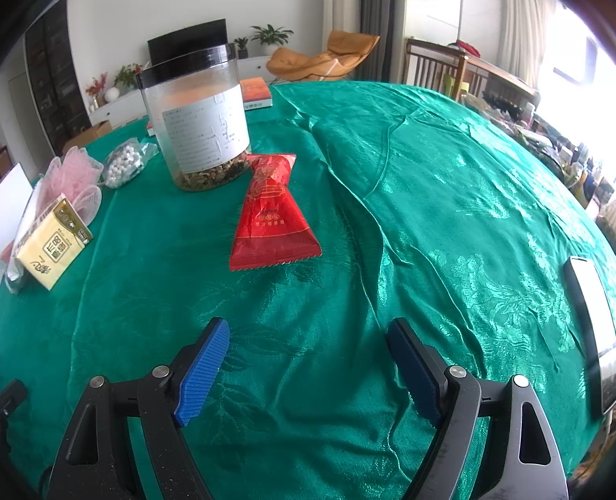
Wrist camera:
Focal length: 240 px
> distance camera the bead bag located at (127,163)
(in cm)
18.9 centimeters
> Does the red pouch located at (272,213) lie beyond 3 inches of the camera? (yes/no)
yes
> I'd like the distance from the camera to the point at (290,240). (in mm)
116 millimeters
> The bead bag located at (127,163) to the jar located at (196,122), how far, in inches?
4.6 inches
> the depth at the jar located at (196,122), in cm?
14.0 centimeters
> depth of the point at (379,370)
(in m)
0.097 meters
